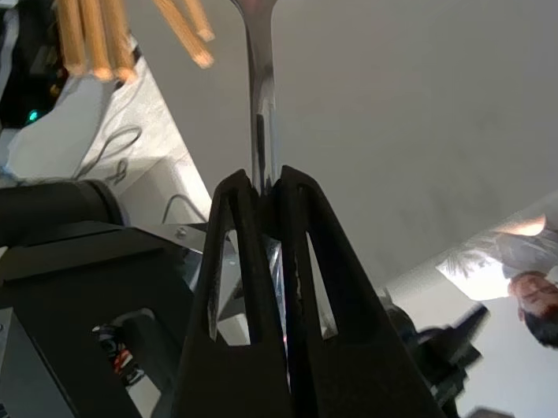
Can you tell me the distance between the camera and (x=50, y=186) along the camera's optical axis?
526 millimetres

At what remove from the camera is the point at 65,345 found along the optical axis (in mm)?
366

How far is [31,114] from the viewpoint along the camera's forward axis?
0.860m

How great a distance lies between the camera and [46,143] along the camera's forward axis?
91.4cm

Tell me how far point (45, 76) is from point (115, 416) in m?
0.682

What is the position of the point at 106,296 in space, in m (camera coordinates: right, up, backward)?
(-0.146, -0.074, -0.419)

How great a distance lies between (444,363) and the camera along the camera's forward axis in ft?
1.878

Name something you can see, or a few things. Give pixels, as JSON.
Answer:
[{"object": "person", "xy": [543, 299]}, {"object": "grey metal fork", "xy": [260, 78]}]

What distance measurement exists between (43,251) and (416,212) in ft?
1.158

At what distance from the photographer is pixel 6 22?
0.672m

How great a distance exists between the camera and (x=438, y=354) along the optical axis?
57.6cm

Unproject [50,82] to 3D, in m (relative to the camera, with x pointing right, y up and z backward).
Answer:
(-0.394, 0.219, -0.841)

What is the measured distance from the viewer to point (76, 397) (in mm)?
340
